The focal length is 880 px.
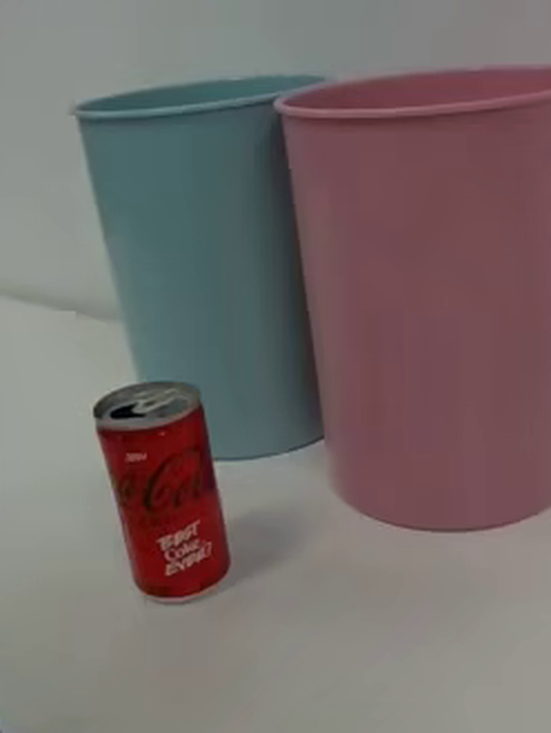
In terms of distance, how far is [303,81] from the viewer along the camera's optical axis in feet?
1.975

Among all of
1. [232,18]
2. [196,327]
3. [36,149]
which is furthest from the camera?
[36,149]

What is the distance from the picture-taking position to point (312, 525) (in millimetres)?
494

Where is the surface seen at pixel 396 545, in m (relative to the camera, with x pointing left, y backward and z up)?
(-0.066, -0.466, -0.097)

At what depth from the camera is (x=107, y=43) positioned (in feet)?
2.448

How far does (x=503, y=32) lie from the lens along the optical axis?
0.520 meters

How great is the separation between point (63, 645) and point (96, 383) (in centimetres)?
33.9

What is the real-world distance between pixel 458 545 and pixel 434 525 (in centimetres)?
1.9

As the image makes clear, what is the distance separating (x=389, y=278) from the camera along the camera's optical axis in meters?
0.429

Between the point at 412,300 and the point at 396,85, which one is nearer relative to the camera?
the point at 412,300

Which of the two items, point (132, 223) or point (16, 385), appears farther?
point (16, 385)

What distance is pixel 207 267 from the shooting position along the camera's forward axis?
1.731 feet

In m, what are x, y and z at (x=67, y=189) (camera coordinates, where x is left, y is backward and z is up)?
(0.195, -0.856, 0.165)

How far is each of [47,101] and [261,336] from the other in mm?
406

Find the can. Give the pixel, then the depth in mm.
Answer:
(161, 491), 413 mm

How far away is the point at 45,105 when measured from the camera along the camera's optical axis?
0.831m

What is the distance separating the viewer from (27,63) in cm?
82.5

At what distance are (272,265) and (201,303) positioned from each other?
1.92 inches
